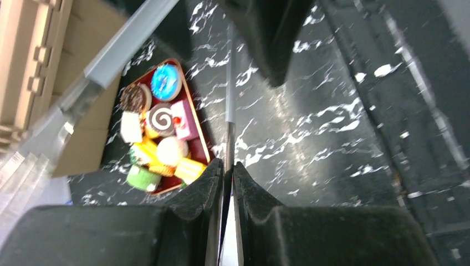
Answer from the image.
Input: If the robot kept only the right half of the image, would the part of the tan toolbox at column 56, row 31 still be visible?
Output: no
Input: If a grasp were aimed at the exact centre of this view, on which side of the gripper would the tan toolbox at column 56, row 31 be, left or right?
Output: left
